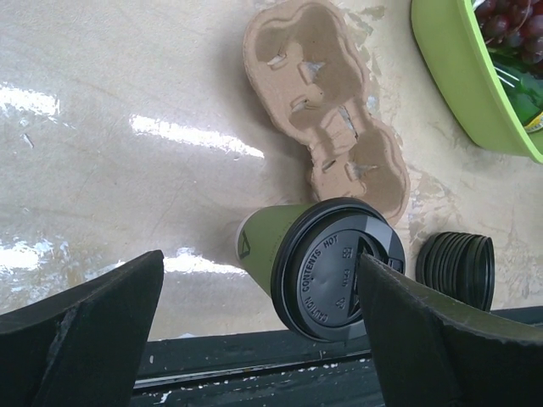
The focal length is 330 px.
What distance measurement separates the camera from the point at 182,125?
25.8 cm

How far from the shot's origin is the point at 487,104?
34.2 centimetres

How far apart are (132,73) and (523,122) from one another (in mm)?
431

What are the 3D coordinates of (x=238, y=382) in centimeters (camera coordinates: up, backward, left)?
(-16.0, -29.8, 3.5)

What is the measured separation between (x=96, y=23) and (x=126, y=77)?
0.039 m

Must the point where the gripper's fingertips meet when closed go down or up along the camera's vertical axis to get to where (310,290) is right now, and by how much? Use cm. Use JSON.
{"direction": "down", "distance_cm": 2.3}

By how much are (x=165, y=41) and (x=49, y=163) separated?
0.120 metres

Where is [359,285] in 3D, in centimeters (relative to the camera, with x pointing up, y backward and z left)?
(-3.5, -14.5, -3.6)

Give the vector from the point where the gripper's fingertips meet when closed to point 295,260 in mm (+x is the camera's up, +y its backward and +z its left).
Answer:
(-6, -36, -19)

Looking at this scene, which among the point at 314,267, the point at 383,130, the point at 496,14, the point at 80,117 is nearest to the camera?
the point at 314,267

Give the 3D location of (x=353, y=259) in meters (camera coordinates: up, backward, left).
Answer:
(-0.032, -0.197, -0.046)

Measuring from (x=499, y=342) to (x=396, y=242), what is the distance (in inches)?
6.01

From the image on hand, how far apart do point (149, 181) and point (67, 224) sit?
2.47 inches

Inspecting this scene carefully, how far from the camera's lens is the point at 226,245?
28.4cm

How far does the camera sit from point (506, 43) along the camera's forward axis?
346 millimetres

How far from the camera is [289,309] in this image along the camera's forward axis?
0.616 ft

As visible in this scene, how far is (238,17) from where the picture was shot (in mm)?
272

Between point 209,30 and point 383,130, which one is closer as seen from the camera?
point 209,30

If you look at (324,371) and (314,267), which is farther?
(324,371)

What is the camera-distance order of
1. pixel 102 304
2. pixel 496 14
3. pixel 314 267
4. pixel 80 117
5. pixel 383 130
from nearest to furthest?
pixel 102 304 < pixel 314 267 < pixel 80 117 < pixel 383 130 < pixel 496 14

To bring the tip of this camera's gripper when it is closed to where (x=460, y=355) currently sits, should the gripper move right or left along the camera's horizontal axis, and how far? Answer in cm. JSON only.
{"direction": "right", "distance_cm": 4.6}

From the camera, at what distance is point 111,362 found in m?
0.101

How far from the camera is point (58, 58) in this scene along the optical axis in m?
0.218

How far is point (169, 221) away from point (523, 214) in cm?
52.7

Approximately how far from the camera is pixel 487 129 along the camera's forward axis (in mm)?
375

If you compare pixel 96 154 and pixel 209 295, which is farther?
pixel 209 295

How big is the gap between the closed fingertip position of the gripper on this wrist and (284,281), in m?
0.045
